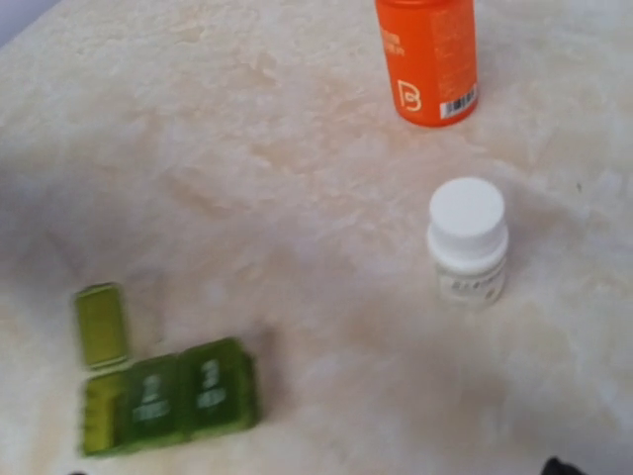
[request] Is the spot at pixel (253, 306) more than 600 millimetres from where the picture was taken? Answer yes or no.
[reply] no
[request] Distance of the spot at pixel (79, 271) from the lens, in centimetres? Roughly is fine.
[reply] ~30 centimetres
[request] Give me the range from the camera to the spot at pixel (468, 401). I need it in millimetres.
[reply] ~201 millimetres
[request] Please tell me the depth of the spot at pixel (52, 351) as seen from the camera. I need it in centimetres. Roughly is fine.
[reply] ~27 centimetres
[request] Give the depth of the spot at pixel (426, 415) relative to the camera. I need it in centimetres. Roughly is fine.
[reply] ~20 centimetres
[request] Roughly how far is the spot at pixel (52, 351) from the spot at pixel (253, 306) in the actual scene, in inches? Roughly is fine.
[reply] ~5 inches
